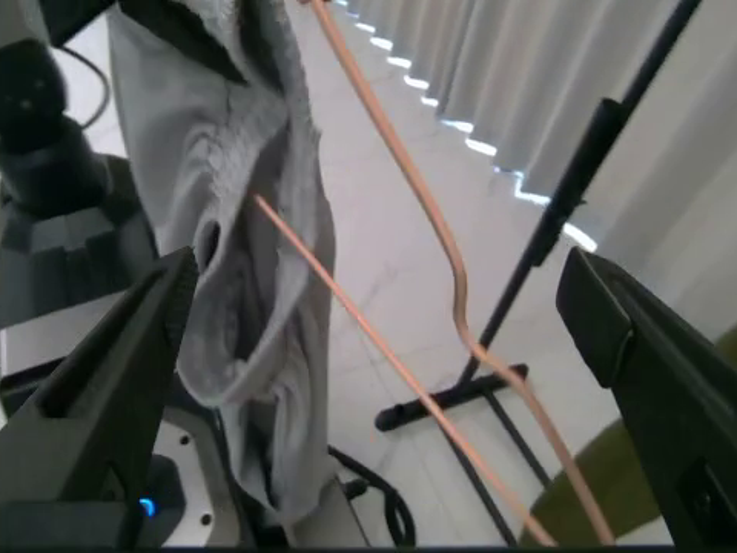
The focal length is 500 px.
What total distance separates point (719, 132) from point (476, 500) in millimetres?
994

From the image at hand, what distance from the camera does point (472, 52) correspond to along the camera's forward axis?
1.798 meters

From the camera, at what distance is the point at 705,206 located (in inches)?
49.40

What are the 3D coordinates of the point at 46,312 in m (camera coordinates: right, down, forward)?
(-0.278, 0.031, 0.410)

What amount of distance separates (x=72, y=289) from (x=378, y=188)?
51.59 inches

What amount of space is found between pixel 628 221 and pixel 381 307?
0.730 meters

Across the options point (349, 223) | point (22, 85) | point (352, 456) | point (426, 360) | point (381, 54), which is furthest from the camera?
point (381, 54)

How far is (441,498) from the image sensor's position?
101.5 centimetres

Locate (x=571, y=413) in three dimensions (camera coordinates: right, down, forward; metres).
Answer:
(0.480, 0.325, 1.191)

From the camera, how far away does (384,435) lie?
1.091m

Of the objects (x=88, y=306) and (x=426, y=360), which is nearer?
(x=88, y=306)

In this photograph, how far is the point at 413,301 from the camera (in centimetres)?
136.1

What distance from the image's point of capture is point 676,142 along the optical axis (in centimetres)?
123.9

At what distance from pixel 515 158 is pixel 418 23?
81.0 cm

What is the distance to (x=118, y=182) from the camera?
1.669 feet

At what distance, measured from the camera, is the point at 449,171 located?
1.780m

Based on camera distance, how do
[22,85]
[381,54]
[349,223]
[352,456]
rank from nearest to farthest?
[22,85] < [352,456] < [349,223] < [381,54]

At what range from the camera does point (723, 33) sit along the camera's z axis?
1.103 metres

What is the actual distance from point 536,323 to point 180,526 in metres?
1.197

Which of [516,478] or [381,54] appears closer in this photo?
[516,478]

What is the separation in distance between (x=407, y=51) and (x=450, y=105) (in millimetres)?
474

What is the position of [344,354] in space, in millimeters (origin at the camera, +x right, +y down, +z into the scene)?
(-60, 190, 1221)
